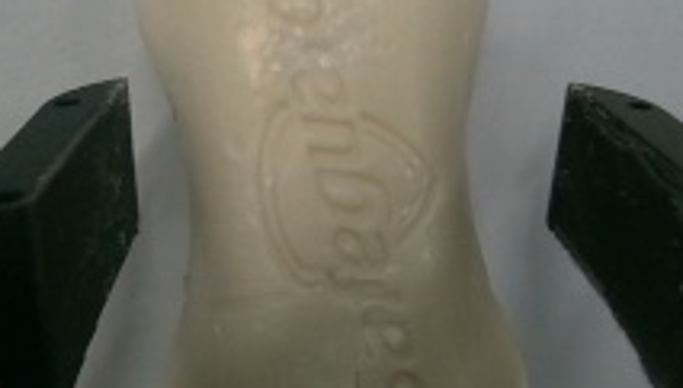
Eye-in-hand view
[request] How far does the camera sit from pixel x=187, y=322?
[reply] ~3.2 inches
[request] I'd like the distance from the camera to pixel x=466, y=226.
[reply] ~3.5 inches
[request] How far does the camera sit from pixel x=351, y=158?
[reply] ~3.4 inches
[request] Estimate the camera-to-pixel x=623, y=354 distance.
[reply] ~4.8 inches
